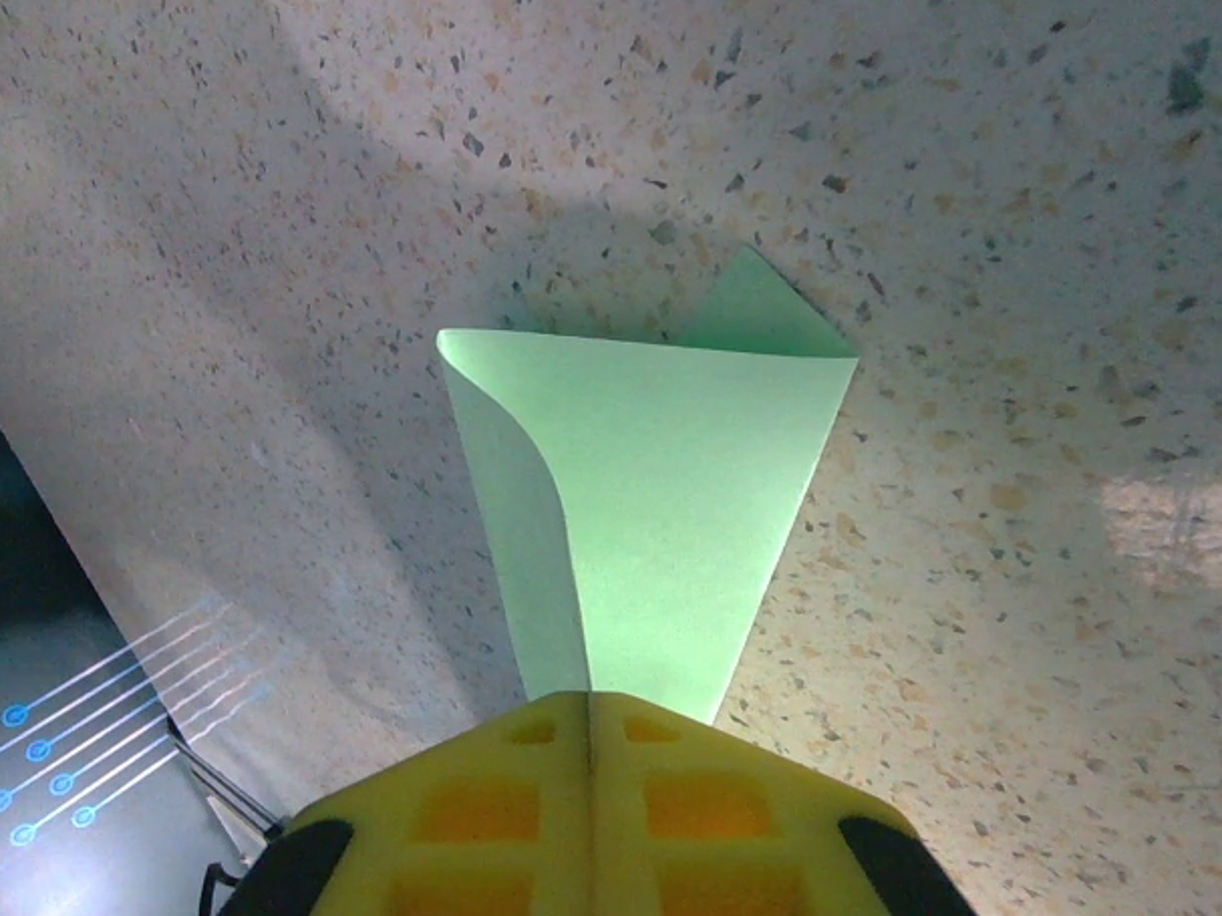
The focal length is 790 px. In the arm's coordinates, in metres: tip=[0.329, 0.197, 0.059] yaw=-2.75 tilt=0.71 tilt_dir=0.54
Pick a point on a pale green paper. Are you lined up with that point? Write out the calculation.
Pale green paper: pixel (643, 472)
Going straight down, the gripper lands at: (784, 540)
Gap right in the picture ≈ -0.019 m
Gap up in the picture ≈ 0.011 m
Picture right, in the arm's axes = (cos(yaw), sin(yaw)) = (cos(-2.75), sin(-2.75)) = (-0.924, -0.382)
Picture up, in the arm's axes = (-sin(yaw), cos(yaw)) = (0.382, -0.924)
Move = gap right × picture right + gap up × picture up = -0.019 × (-0.924, -0.382) + 0.011 × (0.382, -0.924) = (0.022, -0.003) m
Goal = tip + move = (0.329, 0.197) + (0.022, -0.003) = (0.351, 0.194) m
Distance to move = √(0.022² + (-0.003)²) = 0.022 m
Lined up (within 0.02 m)? 0.022 ≥ 0.02, so no
